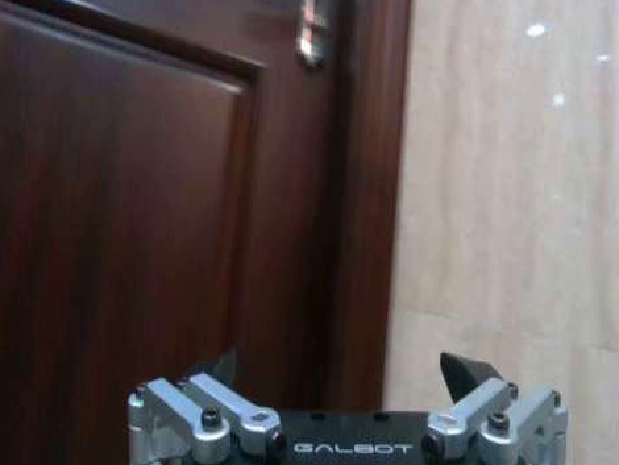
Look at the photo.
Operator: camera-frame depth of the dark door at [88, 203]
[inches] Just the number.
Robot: 22.8
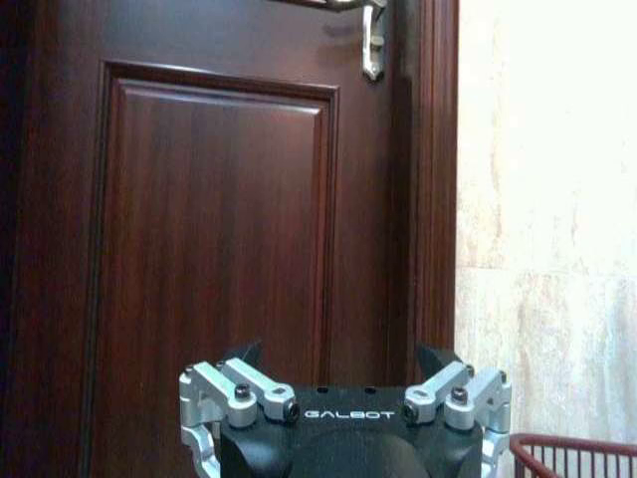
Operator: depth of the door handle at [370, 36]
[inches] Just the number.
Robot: 25.1
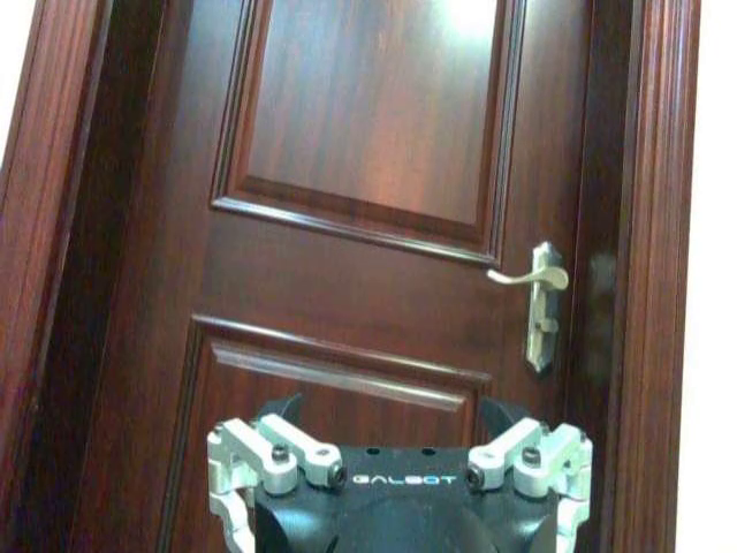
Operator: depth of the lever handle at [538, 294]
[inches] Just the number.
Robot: 21.7
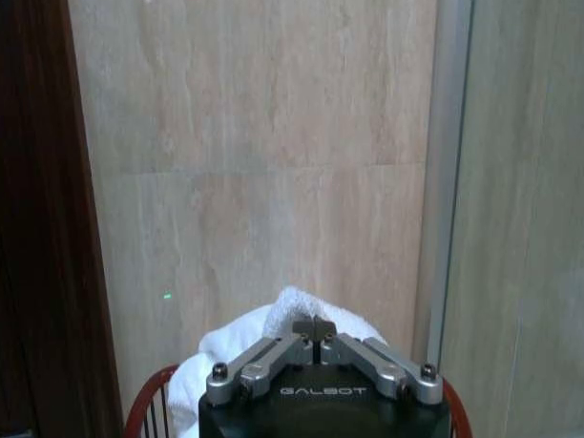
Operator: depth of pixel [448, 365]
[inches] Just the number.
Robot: 22.2
